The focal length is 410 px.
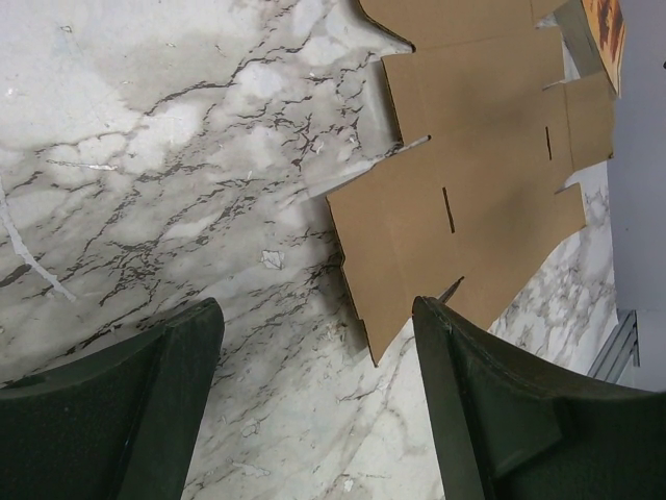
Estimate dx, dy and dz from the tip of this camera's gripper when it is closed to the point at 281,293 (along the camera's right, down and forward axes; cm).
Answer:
(-1.6, -0.3, 2.4)

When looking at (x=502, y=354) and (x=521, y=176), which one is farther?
(x=521, y=176)

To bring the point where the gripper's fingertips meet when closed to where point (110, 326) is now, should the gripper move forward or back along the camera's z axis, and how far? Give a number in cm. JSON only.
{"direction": "back", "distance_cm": 2.1}

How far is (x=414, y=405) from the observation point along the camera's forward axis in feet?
0.789

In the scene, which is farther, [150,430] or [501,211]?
[501,211]

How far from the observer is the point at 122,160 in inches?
5.10

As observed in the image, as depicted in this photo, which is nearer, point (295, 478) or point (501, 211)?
point (295, 478)

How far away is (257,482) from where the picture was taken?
0.551 feet

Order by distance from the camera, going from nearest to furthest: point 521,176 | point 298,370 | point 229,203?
point 229,203 < point 298,370 < point 521,176

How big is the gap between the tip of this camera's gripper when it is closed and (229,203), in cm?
5.1

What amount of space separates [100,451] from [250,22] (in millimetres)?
154

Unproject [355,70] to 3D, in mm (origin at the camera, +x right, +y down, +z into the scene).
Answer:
(9, -90, 199)

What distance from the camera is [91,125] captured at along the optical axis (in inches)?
4.85

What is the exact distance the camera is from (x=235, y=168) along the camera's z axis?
0.157 m

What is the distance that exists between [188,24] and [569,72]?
0.396 m

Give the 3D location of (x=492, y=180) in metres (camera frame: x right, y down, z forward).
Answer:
(0.112, -0.054, 0.293)

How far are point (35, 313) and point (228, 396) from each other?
72 mm

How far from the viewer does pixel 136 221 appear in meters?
0.133

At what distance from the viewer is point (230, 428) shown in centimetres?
15.9

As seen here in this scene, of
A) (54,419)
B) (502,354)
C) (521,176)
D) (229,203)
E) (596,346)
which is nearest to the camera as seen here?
(54,419)

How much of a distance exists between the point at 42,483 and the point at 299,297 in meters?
0.123

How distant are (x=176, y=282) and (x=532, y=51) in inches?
13.38

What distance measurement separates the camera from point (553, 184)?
37.1 centimetres

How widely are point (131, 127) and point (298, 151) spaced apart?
6.8 cm

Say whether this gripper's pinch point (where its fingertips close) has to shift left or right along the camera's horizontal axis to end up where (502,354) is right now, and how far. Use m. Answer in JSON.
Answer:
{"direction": "right", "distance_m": 0.044}

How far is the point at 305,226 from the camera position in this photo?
7.12 inches

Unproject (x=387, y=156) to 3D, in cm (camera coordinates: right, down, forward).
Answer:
(2.7, -5.2, 21.7)
